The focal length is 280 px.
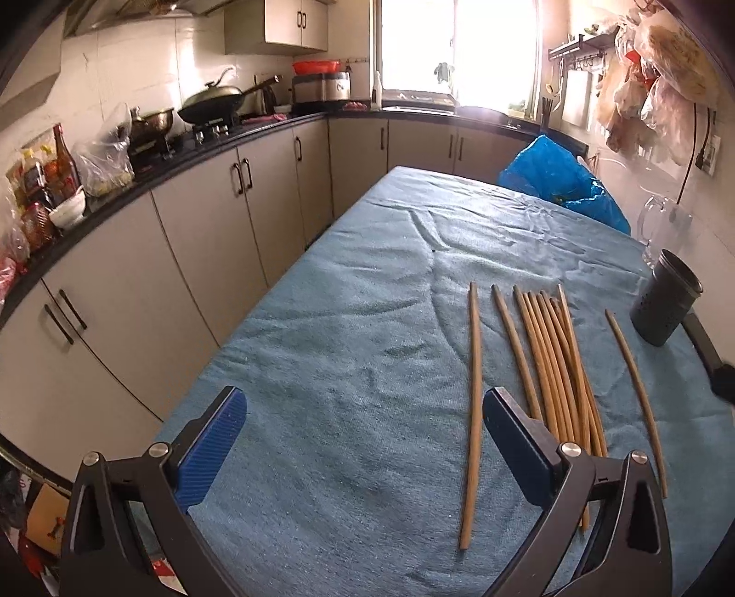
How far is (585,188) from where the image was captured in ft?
2.009

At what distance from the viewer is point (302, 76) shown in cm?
117.4

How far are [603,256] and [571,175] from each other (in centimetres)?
48.3

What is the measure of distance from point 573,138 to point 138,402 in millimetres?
2398

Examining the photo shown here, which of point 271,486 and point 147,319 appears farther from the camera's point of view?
point 147,319

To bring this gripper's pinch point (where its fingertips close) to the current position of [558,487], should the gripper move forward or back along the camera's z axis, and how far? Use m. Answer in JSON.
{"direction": "back", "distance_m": 0.078}

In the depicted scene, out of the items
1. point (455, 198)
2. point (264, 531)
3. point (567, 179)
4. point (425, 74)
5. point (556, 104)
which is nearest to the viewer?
point (264, 531)

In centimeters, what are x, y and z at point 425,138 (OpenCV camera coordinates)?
(32.0, -89.3, 128.2)

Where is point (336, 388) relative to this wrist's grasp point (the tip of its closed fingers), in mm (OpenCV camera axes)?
(-21, 24, 66)

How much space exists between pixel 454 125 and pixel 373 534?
5.148 feet

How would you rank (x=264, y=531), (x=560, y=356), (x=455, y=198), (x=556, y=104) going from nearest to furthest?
(x=264, y=531) < (x=560, y=356) < (x=455, y=198) < (x=556, y=104)

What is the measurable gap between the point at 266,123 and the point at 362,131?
570mm

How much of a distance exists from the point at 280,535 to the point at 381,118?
1639mm

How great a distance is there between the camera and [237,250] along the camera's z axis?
103.0 centimetres

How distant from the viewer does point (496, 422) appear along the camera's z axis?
0.309 feet

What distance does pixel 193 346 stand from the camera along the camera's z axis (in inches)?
35.21

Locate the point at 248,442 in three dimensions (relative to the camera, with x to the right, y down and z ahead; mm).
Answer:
(-78, 91, 163)

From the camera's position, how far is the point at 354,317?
24.8 cm

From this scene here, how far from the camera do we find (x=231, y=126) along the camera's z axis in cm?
97.0

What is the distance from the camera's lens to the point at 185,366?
2.830 feet

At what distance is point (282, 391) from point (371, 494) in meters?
0.097

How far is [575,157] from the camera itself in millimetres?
1000

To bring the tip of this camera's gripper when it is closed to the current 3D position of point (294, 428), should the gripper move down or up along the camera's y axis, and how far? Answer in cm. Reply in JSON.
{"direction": "down", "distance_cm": 4.6}

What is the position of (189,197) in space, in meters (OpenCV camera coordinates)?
(-0.553, -0.347, 0.718)

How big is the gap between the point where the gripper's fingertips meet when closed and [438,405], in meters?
0.085

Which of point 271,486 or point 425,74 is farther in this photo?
point 425,74

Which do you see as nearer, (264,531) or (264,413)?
(264,531)
